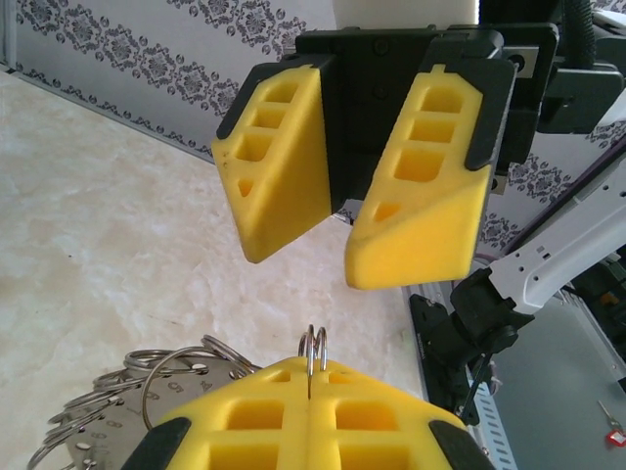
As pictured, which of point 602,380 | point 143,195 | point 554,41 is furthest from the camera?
point 602,380

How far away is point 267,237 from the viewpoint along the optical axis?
4.32 inches

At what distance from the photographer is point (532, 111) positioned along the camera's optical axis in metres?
0.13

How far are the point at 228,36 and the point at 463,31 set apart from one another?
0.56 metres

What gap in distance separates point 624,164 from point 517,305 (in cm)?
18.1

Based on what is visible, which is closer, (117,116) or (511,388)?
(511,388)

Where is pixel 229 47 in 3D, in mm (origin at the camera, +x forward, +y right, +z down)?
(606, -122, -302)

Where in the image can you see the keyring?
(313, 351)

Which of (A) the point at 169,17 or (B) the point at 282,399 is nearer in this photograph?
(B) the point at 282,399

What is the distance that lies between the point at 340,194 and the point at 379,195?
74 millimetres

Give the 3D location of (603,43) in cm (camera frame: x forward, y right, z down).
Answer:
(19.7, 15.3, -10.0)

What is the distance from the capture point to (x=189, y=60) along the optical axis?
62.0 centimetres

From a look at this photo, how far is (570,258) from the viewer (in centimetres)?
41.6

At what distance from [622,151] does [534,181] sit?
14.7 centimetres

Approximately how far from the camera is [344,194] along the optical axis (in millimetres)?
170

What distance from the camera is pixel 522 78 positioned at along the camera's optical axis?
0.13 metres

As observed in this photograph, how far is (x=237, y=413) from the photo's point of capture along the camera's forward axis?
0.236ft

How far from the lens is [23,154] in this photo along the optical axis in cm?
46.4
